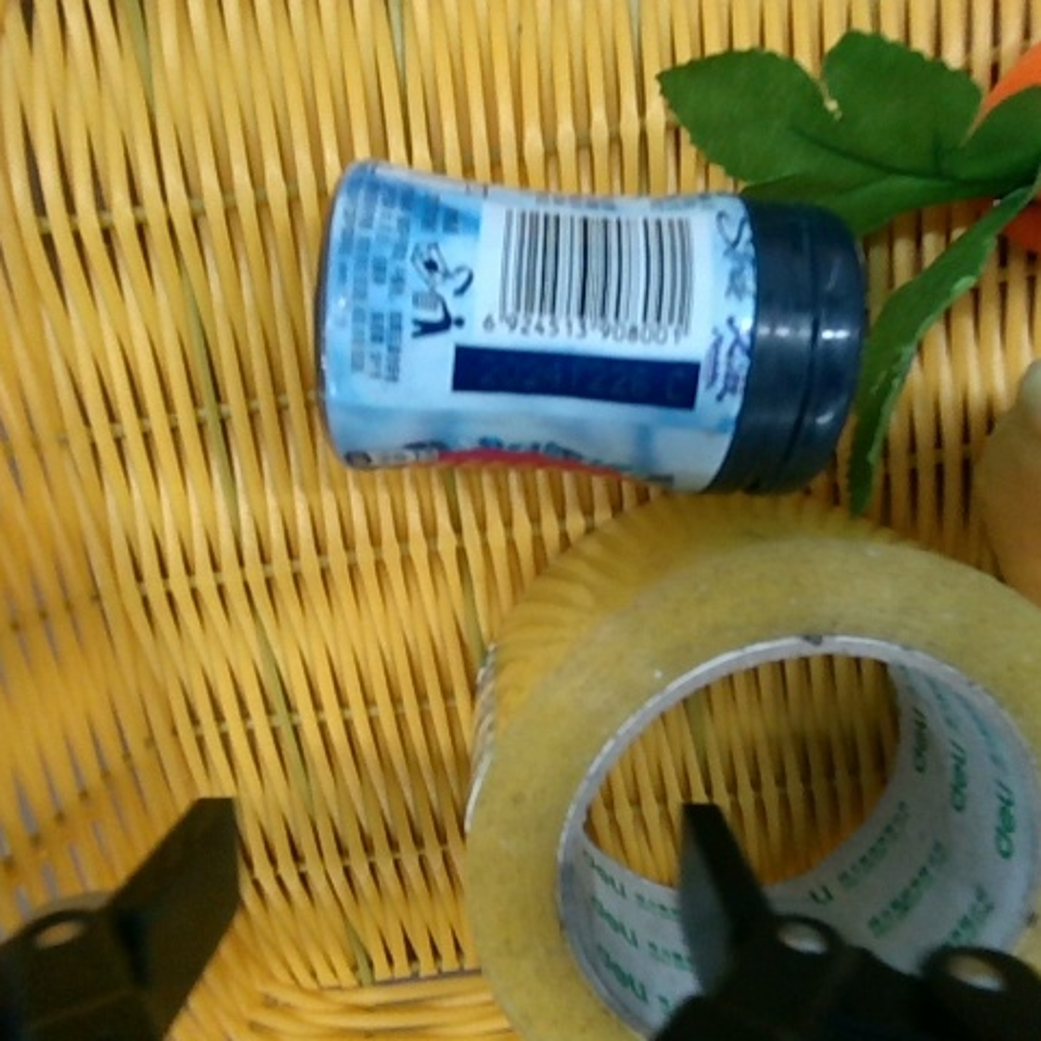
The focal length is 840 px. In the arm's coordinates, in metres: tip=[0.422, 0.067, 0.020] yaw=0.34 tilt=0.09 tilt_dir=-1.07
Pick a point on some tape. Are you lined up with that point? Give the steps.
Tape: pixel (1000, 840)
Spot straight below the gripper: (466, 829)
Offset right in the picture ≈ 0.096 m
Offset up in the picture ≈ 0.004 m
Picture right, in the arm's axes = (cos(yaw), sin(yaw)) = (cos(0.34), sin(0.34)) = (0.943, 0.333)
Picture up, in the arm's axes = (-sin(yaw), cos(yaw)) = (-0.333, 0.943)
Move = offset right × picture right + offset up × picture up = 0.096 × (0.943, 0.333) + 0.004 × (-0.333, 0.943) = (0.089, 0.036) m
Goal = tip + move = (0.422, 0.067) + (0.089, 0.036) = (0.511, 0.103) m
Length of the move = √(0.089² + 0.036²) = 0.096 m
Lined up (within 0.02 m)? 0.096 ≥ 0.02, so no
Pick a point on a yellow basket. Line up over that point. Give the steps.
Yellow basket: pixel (118, 597)
Spot straight below the gripper: (466, 829)
Offset right in the picture ≈ -0.075 m
Offset up in the picture ≈ 0.041 m
Picture right, in the arm's axes = (cos(yaw), sin(yaw)) = (cos(0.34), sin(0.34)) = (0.943, 0.333)
Picture up, in the arm's axes = (-sin(yaw), cos(yaw)) = (-0.333, 0.943)
Move = offset right × picture right + offset up × picture up = -0.075 × (0.943, 0.333) + 0.041 × (-0.333, 0.943) = (-0.084, 0.014) m
Goal = tip + move = (0.422, 0.067) + (-0.084, 0.014) = (0.338, 0.081) m
Length of the move = √((-0.084)² + 0.014²) = 0.085 m
Lined up before the move (within 0.02 m)? 0.085 ≥ 0.02, so no
